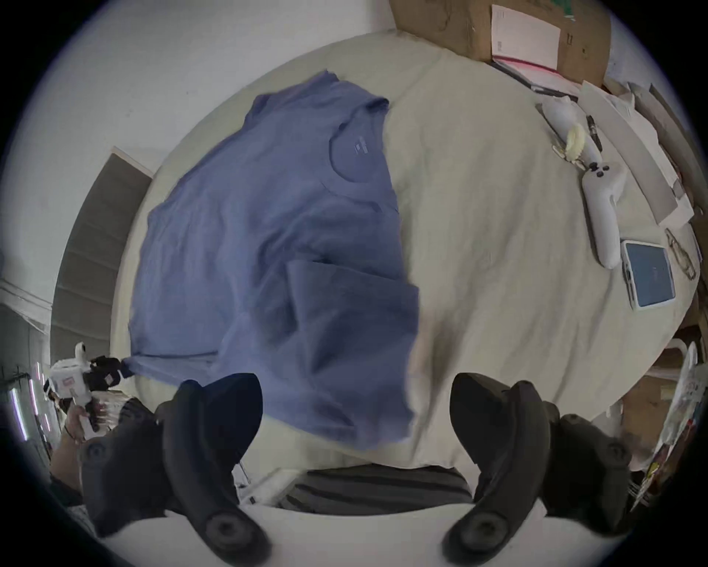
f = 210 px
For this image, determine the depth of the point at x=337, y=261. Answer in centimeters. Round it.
18 centimeters.
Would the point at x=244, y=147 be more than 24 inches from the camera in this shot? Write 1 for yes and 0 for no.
0
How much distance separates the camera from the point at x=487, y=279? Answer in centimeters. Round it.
14 centimeters.
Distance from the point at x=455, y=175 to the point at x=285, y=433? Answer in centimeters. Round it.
29 centimeters.
